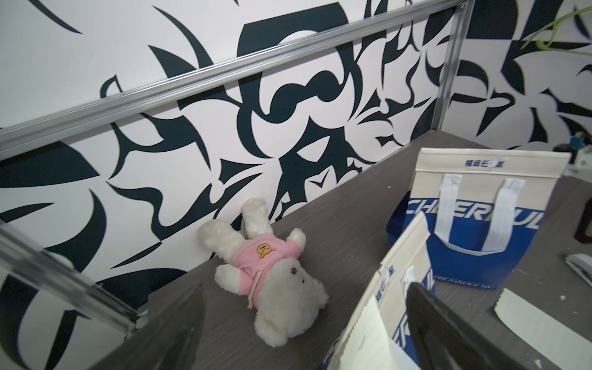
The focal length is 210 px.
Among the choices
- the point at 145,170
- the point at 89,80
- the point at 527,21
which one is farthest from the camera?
the point at 527,21

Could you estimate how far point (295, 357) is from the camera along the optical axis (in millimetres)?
371

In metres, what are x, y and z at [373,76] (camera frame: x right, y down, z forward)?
(0.213, -0.281, 0.615)

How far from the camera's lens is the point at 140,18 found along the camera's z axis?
0.312 meters

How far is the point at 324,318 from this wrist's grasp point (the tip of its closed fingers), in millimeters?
382

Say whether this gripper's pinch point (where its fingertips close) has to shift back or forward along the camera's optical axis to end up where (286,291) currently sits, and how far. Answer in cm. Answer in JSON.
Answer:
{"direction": "forward", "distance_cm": 26.3}

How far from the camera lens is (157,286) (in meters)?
0.504

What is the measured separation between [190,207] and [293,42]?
0.411 m

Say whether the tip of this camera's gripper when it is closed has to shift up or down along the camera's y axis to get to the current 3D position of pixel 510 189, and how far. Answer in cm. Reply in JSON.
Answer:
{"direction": "up", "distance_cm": 3.5}

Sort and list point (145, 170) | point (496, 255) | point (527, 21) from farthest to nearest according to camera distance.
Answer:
point (527, 21), point (145, 170), point (496, 255)

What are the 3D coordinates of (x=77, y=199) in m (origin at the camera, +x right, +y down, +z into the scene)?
(-0.388, 0.035, 0.358)

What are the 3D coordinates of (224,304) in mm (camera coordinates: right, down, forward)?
(-172, 265, 461)

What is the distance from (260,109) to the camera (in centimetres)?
47.4

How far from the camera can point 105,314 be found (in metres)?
0.444

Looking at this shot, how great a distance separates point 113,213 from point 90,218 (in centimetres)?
3.3

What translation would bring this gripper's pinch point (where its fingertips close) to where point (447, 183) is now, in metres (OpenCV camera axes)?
(0.213, -0.042, 0.207)

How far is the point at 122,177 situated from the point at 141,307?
320 millimetres

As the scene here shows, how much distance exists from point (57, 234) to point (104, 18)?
344mm

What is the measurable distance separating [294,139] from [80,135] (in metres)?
0.405

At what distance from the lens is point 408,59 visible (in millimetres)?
658

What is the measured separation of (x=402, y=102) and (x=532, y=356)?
652 millimetres

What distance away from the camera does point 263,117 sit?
1.594 feet

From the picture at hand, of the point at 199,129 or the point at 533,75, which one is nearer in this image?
the point at 199,129

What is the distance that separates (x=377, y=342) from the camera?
18.5cm

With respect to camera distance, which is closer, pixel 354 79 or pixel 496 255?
pixel 496 255

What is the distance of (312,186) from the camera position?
2.161 feet

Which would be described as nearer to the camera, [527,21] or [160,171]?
[160,171]
